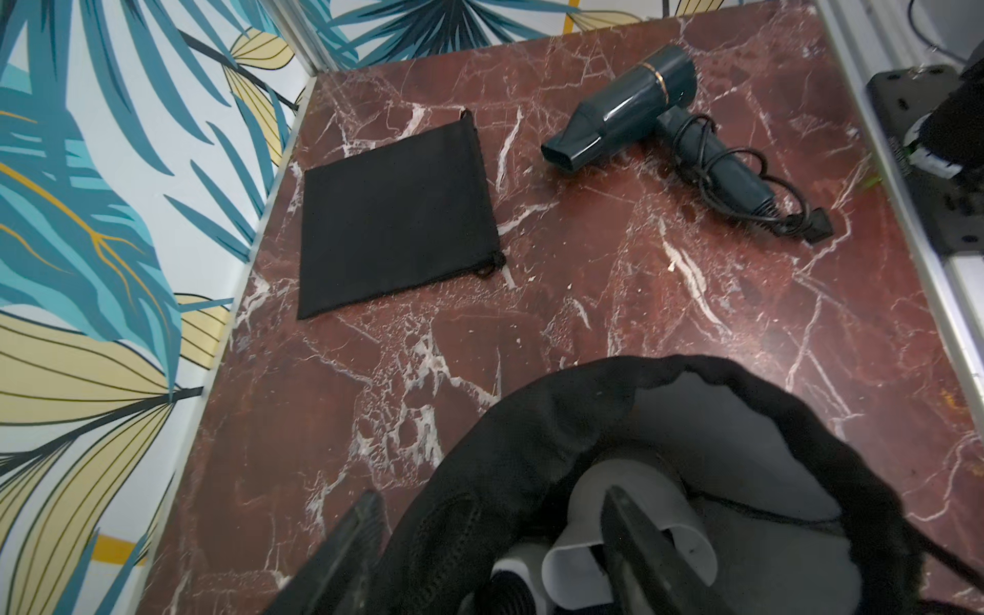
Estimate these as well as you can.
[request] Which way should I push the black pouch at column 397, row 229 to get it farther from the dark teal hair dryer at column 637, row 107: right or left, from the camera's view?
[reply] left
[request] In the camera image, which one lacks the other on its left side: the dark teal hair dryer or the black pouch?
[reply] the black pouch
